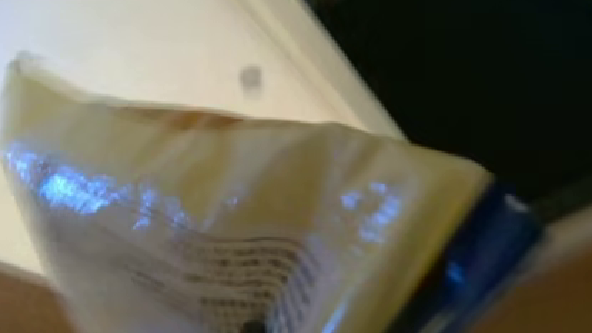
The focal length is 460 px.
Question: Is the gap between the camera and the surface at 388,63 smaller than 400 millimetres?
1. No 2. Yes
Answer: 1

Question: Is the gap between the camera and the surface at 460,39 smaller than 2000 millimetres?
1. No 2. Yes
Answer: 2

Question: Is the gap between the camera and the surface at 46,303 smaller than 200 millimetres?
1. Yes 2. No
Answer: 2

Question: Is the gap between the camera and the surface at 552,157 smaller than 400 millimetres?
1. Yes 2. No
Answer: 2

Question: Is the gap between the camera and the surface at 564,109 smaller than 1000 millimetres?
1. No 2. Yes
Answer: 2

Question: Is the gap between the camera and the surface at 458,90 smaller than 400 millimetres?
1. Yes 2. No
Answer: 2

